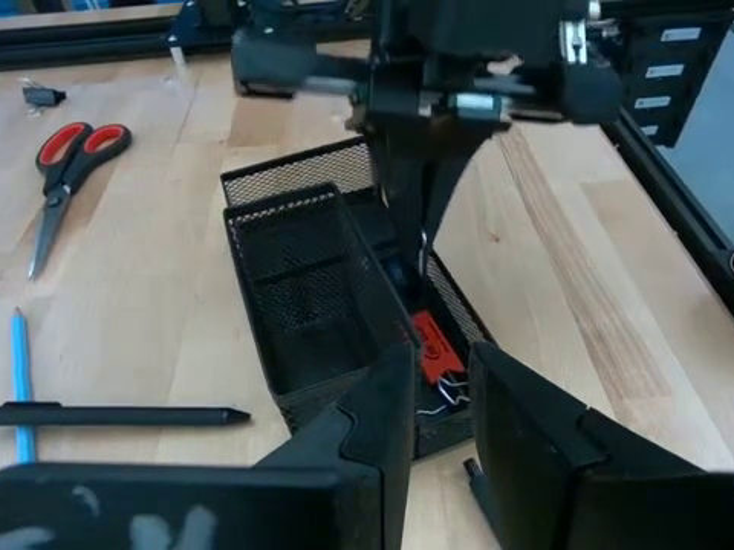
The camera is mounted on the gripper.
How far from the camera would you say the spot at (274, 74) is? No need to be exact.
Roughly 20 cm.

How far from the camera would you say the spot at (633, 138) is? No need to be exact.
Roughly 41 cm.

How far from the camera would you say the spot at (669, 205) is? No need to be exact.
Roughly 35 cm.

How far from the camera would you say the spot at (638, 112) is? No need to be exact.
Roughly 65 cm.

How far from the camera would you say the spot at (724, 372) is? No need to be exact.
Roughly 26 cm.

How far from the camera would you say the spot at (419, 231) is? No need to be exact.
Roughly 26 cm.

